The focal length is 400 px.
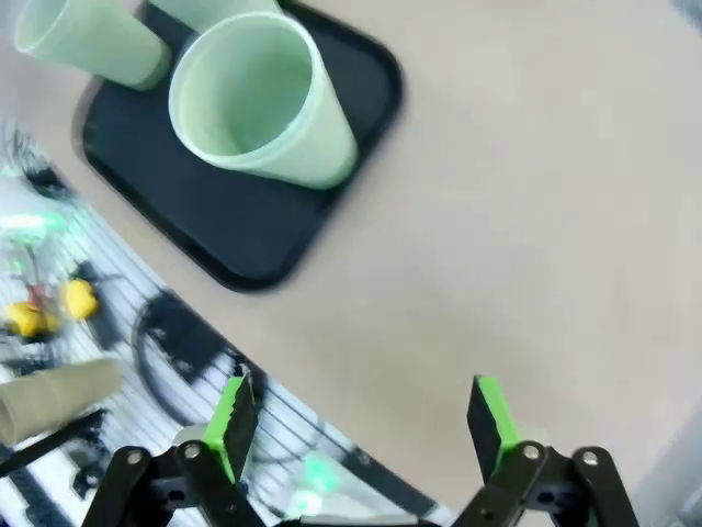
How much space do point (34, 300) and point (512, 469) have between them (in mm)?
788

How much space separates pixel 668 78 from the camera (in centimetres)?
27.4

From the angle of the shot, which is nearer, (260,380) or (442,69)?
(442,69)

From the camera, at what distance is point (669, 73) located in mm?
273

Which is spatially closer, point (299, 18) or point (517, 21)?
point (517, 21)

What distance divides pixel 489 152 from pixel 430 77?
85mm

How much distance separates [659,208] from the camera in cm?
29.1

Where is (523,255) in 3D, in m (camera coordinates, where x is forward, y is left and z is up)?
(0.321, -0.147, 0.017)

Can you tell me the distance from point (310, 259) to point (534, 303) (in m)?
0.202

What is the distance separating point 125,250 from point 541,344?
58.8cm

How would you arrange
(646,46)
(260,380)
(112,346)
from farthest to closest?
(112,346) → (260,380) → (646,46)

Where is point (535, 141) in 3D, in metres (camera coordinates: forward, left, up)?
(0.309, -0.160, 0.117)

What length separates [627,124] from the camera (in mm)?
290

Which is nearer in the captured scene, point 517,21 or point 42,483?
point 517,21

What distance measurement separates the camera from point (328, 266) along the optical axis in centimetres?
35.3

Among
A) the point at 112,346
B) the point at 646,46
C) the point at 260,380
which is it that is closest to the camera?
the point at 646,46

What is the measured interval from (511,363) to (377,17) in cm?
34.3

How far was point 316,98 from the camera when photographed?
0.596 feet

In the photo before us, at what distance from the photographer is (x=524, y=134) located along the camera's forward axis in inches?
12.23

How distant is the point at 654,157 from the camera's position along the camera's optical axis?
11.33 inches

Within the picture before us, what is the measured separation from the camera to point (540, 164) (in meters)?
0.311

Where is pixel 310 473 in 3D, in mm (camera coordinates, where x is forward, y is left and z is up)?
(528, 61, -289)

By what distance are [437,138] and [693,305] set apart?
12.02 inches
